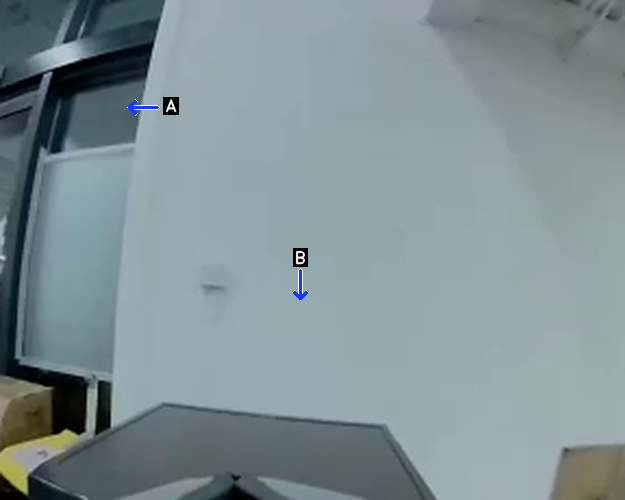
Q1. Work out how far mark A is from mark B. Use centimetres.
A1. 157.4

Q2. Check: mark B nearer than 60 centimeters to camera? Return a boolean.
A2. False

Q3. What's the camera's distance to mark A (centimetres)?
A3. 173.0

